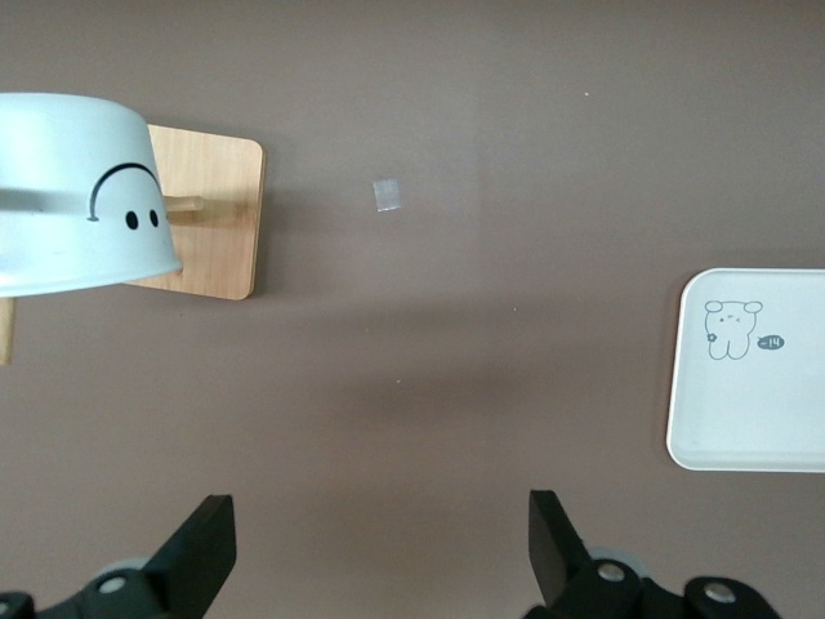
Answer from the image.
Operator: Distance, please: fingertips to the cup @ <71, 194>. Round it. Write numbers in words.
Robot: twenty centimetres
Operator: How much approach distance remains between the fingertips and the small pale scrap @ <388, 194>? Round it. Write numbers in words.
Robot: thirty-five centimetres
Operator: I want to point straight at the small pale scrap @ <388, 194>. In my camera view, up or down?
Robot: up
